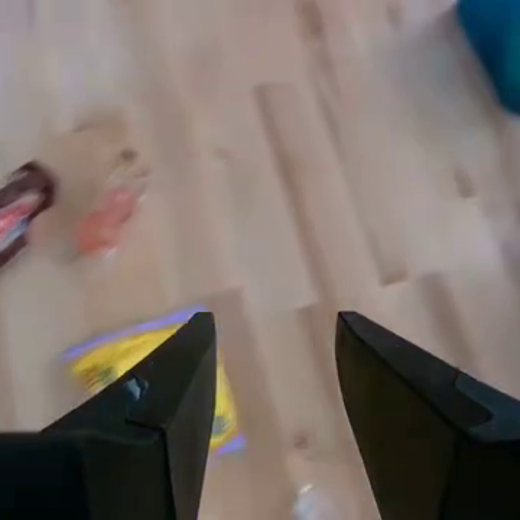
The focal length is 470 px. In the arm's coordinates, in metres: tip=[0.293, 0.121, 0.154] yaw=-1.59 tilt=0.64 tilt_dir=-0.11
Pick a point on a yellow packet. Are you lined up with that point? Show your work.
Yellow packet: at (114, 360)
Going straight down, the gripper lands at: (243, 369)
Offset right in the picture ≈ -0.069 m
Offset up in the picture ≈ 0.004 m
Picture right, in the arm's axes = (cos(yaw), sin(yaw)) = (cos(-1.59), sin(-1.59)) = (-0.019, -1.000)
Picture up, in the arm's axes = (-sin(yaw), cos(yaw)) = (1.000, -0.019)
Move = offset right * picture right + offset up * picture up = -0.069 * (-0.019, -1.000) + 0.004 * (1.000, -0.019) = (0.005, 0.069) m
Goal = tip + move = (0.293, 0.121) + (0.005, 0.069) = (0.298, 0.190) m
Distance to move = sqrt(0.005^2 + 0.069^2) = 0.069 m
Lined up (within 0.02 m)? 0.069 >= 0.02, so no
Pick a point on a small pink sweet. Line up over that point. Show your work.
Small pink sweet: at (109, 217)
Going straight down, the gripper lands at: (243, 369)
Offset right in the picture ≈ -0.080 m
Offset up in the picture ≈ 0.085 m
Picture right, in the arm's axes = (cos(yaw), sin(yaw)) = (cos(-1.59), sin(-1.59)) = (-0.019, -1.000)
Picture up, in the arm's axes = (-sin(yaw), cos(yaw)) = (1.000, -0.019)
Move = offset right * picture right + offset up * picture up = -0.080 * (-0.019, -1.000) + 0.085 * (1.000, -0.019) = (0.087, 0.078) m
Goal = tip + move = (0.293, 0.121) + (0.087, 0.078) = (0.380, 0.199) m
Distance to move = sqrt(0.087^2 + 0.078^2) = 0.117 m
Already lined up (within 0.02 m)? 0.117 >= 0.02, so no
